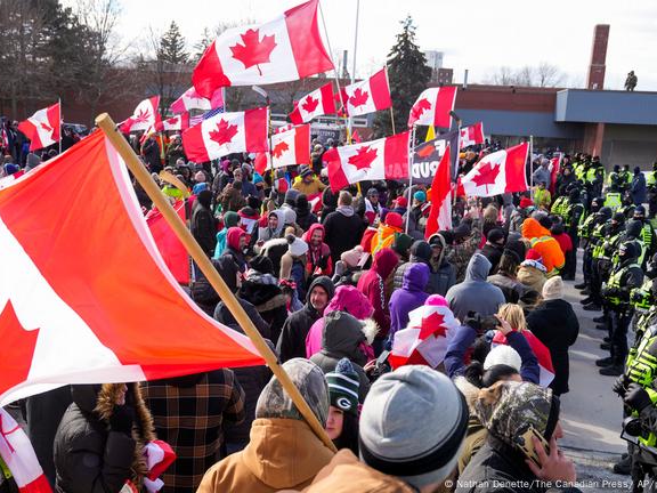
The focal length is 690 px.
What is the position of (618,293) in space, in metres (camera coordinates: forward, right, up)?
(8.59, 3.51, -0.57)

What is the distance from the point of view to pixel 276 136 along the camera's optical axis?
528 inches

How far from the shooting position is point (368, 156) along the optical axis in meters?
10.2

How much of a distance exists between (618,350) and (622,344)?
0.10m

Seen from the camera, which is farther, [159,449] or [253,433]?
[159,449]

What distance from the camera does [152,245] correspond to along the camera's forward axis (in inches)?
111

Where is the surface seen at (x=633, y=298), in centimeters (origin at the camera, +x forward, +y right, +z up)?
(801, 344, -59)

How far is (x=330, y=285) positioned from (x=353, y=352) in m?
1.26

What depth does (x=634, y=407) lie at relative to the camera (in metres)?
4.21

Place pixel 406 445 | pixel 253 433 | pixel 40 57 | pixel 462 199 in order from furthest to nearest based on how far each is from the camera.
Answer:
pixel 40 57 → pixel 462 199 → pixel 253 433 → pixel 406 445

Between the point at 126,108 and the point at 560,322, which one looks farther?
the point at 126,108

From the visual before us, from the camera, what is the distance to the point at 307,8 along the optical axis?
8.69 metres

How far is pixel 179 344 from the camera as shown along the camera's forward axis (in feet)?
8.66

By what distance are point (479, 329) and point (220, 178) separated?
10813mm

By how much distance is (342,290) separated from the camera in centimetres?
558

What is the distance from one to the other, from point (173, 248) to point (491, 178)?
21.4 feet

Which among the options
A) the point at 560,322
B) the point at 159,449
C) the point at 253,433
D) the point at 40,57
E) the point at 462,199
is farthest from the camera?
the point at 40,57

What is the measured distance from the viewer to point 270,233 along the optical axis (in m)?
9.39

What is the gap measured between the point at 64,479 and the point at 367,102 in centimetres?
1141

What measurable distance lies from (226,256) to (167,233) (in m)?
1.33

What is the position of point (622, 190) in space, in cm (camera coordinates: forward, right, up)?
(2161, 893, 172)

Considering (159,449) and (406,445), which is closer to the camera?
(406,445)

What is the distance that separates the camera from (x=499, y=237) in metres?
8.36
